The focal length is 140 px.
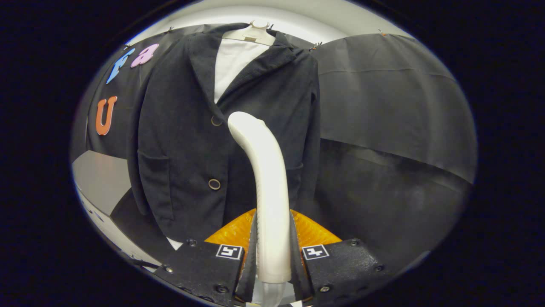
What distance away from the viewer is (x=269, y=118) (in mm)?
224

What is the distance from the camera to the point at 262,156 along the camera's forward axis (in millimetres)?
129

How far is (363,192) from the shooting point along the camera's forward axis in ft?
1.30

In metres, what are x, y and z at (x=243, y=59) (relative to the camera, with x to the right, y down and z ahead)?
(-0.063, -0.212, 0.191)

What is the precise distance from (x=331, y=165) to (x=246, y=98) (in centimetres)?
44.8

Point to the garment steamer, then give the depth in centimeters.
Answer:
[266,179], 12.3 centimeters

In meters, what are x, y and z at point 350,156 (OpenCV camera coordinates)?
(0.274, 0.003, 0.454)

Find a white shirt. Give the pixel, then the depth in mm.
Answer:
(232,64), 187 mm

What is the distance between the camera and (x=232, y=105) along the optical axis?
0.20 metres

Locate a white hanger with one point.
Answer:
(259, 33)

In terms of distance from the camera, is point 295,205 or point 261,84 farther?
point 295,205

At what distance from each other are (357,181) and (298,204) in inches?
10.89

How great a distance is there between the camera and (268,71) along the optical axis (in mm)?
210

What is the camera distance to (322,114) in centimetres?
56.9

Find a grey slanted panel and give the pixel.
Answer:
(100, 179)

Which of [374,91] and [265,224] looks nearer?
[265,224]

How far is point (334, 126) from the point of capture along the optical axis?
0.51 metres

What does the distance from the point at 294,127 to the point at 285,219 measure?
0.19 meters

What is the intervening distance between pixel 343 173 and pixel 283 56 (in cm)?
47.6

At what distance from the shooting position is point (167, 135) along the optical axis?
0.525ft

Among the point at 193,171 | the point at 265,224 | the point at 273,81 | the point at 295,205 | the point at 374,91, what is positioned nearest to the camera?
the point at 265,224

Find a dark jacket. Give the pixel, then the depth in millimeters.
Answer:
[187, 140], 178 millimeters
